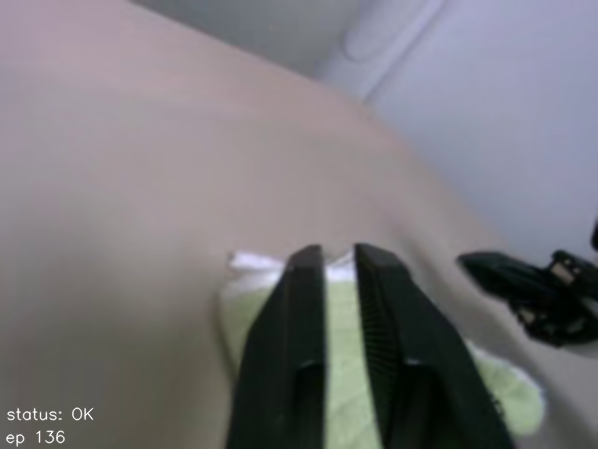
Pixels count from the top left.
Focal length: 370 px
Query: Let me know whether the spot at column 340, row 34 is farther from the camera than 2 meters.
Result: nope
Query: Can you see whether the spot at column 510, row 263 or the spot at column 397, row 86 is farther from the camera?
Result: the spot at column 397, row 86
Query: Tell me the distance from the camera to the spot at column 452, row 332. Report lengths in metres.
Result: 0.065 meters
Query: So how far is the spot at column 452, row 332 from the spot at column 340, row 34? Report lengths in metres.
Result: 1.048 meters
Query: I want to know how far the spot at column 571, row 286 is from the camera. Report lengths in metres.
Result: 0.244 meters
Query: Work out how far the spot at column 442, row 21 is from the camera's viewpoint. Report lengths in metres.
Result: 0.838 meters
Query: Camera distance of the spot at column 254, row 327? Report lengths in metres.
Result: 0.069 meters
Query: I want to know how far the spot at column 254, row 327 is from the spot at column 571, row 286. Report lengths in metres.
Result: 0.260 meters
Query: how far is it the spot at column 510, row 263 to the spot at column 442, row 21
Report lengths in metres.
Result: 0.792 meters
